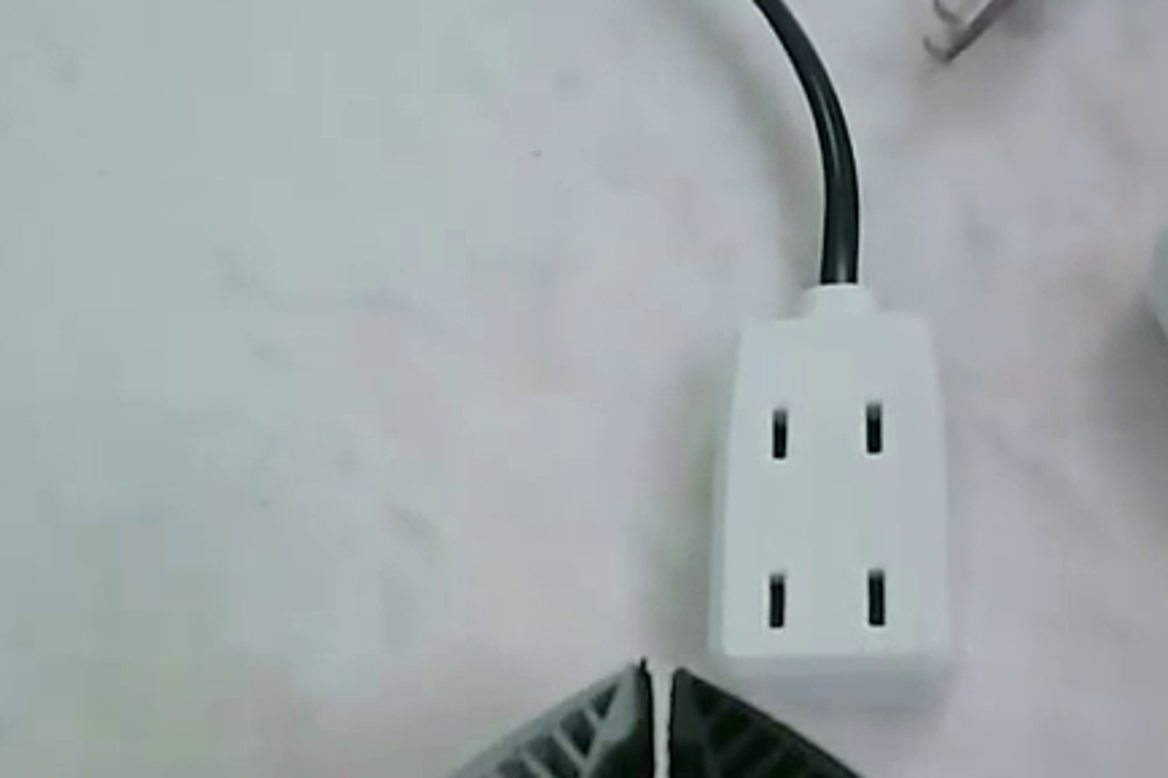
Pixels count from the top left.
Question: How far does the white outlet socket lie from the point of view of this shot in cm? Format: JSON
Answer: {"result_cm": 14.8}

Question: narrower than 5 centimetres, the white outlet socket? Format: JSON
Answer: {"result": true}

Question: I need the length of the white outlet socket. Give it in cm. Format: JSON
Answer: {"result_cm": 5.5}

